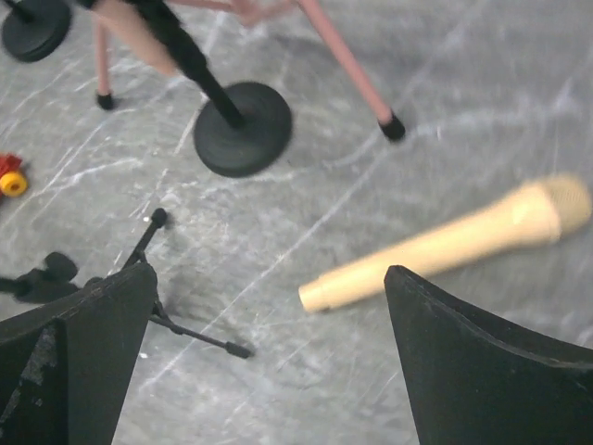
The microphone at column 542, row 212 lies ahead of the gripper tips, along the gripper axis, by 11.3 centimeters.
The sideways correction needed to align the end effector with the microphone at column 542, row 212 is 19.6 centimeters to the right.
